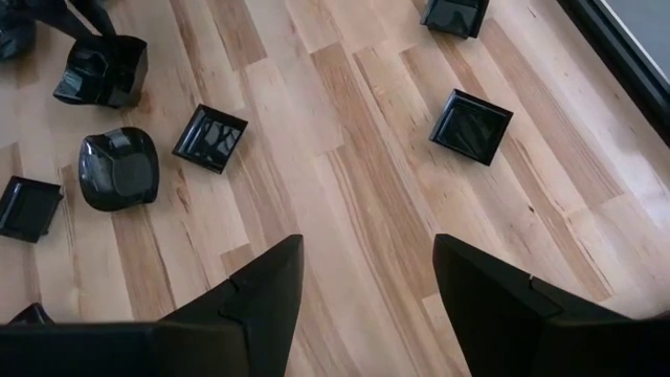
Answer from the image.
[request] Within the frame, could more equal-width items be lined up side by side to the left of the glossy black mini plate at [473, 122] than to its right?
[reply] yes
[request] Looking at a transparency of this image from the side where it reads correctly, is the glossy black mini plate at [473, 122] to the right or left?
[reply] right
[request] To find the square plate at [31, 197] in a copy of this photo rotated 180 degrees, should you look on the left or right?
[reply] right
